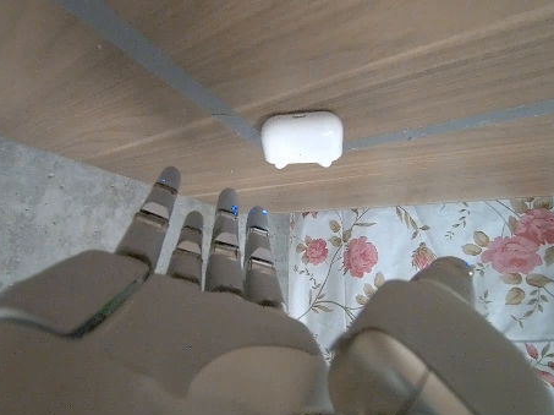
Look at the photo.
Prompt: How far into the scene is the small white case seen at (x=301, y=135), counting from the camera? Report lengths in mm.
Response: 189mm

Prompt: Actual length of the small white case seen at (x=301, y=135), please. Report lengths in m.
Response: 0.057m

